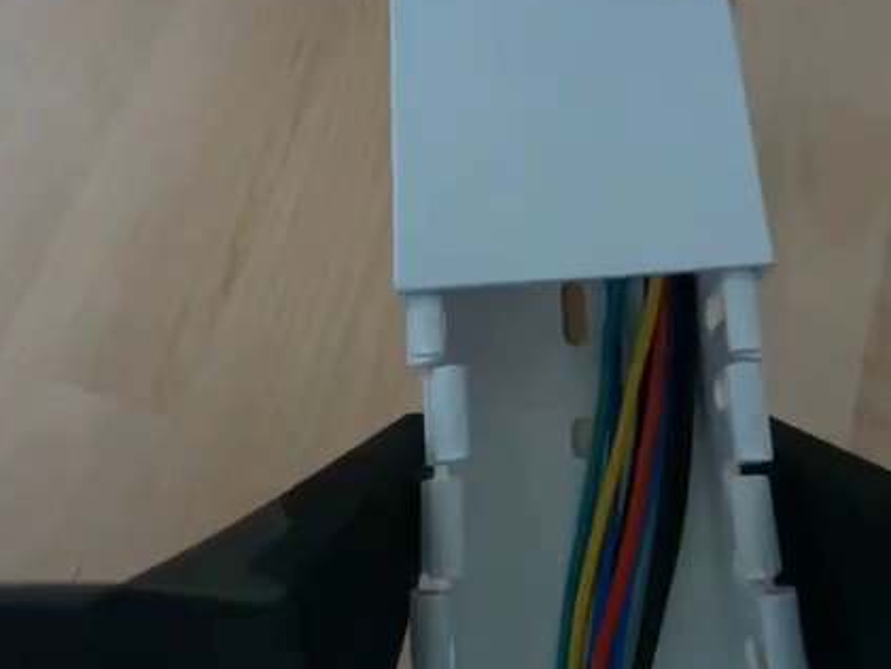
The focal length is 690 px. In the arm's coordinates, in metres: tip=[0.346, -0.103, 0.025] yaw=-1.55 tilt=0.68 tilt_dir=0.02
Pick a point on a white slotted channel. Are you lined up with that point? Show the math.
White slotted channel: at (510, 502)
Going straight down, the gripper lands at: (590, 450)
Gap right in the picture ≈ -0.013 m
Gap up in the picture ≈ -0.008 m
Picture right, in the arm's axes = (cos(yaw), sin(yaw)) = (cos(-1.55), sin(-1.55)) = (0.021, -1.000)
Picture up, in the arm's axes = (-sin(yaw), cos(yaw)) = (1.000, 0.021)
Move = gap right * picture right + gap up * picture up = -0.013 * (0.021, -1.000) + (-0.008) * (1.000, 0.021) = (-0.008, 0.013) m
Target = tip + move = (0.346, -0.103) + (-0.008, 0.013) = (0.338, -0.090) m
Distance to move = sqrt((-0.008)^2 + 0.013^2) = 0.015 m
Lined up (within 0.02 m)? 0.015 < 0.02, so yes
